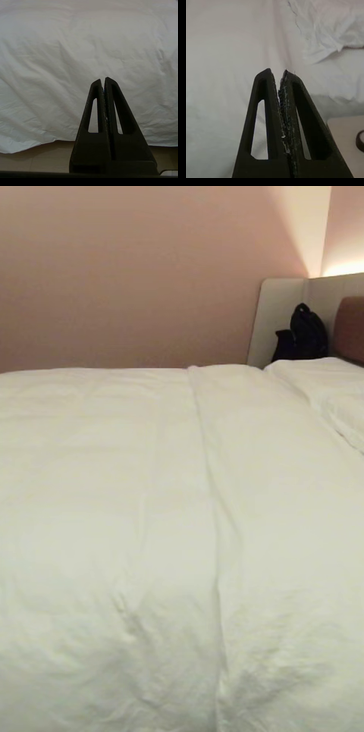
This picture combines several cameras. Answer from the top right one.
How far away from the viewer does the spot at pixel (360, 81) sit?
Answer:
65.4 centimetres
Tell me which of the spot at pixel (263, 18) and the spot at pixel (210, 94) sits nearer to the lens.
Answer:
the spot at pixel (210, 94)
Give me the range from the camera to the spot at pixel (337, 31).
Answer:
71.1 centimetres
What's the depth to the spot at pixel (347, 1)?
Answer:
80.6 centimetres
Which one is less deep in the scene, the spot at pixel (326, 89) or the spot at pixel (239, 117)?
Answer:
the spot at pixel (239, 117)
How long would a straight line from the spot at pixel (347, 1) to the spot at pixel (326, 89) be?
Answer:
32.2 centimetres
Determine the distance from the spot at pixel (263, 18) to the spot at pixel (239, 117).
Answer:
35.2 centimetres
